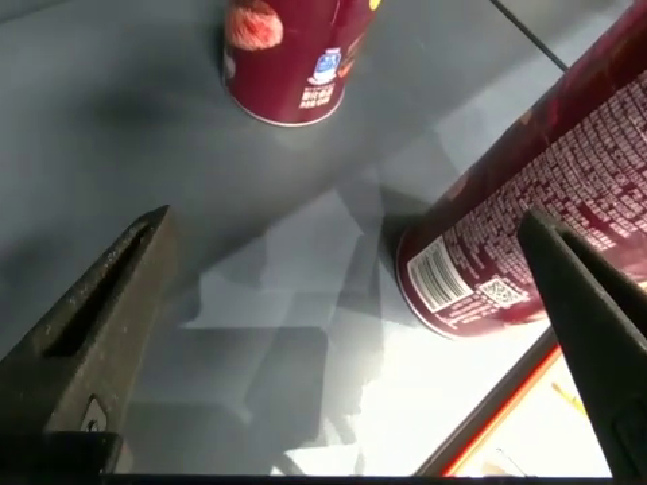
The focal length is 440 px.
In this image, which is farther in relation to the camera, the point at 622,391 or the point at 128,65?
the point at 128,65

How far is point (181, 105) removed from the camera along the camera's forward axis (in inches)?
8.44

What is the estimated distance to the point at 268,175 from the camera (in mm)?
211

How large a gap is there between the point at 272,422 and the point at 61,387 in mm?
112

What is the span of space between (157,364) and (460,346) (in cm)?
13.0

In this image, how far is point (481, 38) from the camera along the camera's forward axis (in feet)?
0.946

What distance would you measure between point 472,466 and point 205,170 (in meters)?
0.172

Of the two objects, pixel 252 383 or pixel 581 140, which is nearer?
pixel 581 140

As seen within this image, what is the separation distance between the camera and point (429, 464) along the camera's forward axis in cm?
17.6

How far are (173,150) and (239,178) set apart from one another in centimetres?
3.3

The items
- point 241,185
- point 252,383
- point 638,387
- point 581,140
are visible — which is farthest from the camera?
point 241,185

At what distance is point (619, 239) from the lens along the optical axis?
12.0 centimetres

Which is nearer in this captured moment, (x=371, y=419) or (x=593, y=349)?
(x=593, y=349)

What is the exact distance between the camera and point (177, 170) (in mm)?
201

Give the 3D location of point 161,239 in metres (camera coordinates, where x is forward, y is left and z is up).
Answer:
(0.112, 0.041, 0.001)

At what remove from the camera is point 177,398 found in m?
0.165

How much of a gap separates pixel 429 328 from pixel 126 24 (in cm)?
21.4

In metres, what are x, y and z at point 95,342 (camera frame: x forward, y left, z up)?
(0.078, 0.041, -0.018)

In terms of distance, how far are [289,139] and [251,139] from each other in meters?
0.019

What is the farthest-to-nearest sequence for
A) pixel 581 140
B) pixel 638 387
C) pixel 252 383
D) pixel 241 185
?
pixel 241 185 > pixel 252 383 > pixel 581 140 > pixel 638 387

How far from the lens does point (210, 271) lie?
0.186m

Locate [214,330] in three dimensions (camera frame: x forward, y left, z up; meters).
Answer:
(0.178, 0.044, -0.036)

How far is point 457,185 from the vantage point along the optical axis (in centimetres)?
17.4
